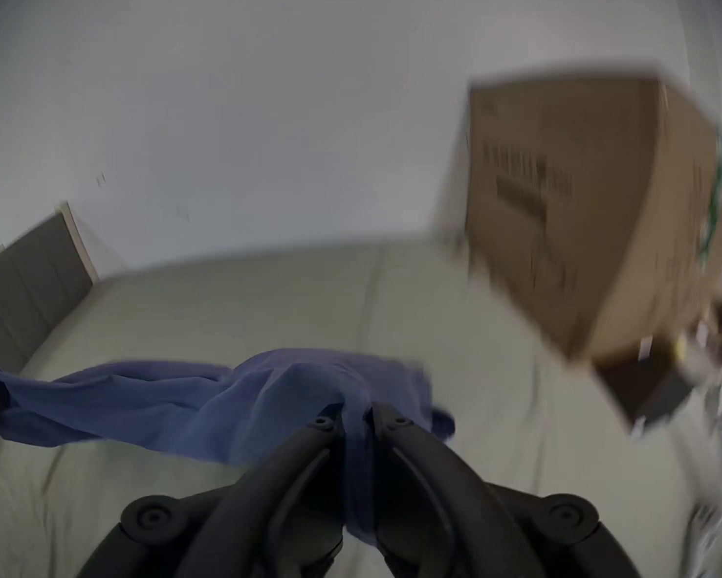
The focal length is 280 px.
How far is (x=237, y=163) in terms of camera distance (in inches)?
28.13

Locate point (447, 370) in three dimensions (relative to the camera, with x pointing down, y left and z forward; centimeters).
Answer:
(12.5, -13.2, 40.1)

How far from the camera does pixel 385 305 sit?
0.55m

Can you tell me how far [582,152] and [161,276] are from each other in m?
1.12

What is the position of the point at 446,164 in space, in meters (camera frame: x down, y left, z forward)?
(-0.373, -0.257, 0.755)

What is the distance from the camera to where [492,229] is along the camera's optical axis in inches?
26.61

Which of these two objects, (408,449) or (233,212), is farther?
(233,212)

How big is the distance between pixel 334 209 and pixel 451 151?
39.8cm

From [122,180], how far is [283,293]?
76.0 cm

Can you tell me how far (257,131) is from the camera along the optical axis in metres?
0.67

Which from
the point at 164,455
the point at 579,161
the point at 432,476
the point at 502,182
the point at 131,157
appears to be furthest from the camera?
the point at 131,157

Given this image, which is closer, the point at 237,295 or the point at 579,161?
the point at 579,161

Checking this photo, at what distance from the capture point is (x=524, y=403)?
33.3 cm

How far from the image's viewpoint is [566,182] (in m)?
0.36

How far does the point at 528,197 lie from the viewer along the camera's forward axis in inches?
19.15

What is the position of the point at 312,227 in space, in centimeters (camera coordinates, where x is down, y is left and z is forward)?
(-19.3, 15.3, 84.9)

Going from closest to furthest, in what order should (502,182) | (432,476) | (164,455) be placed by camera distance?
(432,476) < (164,455) < (502,182)

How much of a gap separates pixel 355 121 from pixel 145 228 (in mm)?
804

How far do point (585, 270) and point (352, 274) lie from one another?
0.49 meters

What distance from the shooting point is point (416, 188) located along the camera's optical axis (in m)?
0.80

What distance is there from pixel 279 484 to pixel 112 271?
4.279ft

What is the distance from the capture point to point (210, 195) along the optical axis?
2.490ft

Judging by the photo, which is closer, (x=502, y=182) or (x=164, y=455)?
(x=164, y=455)
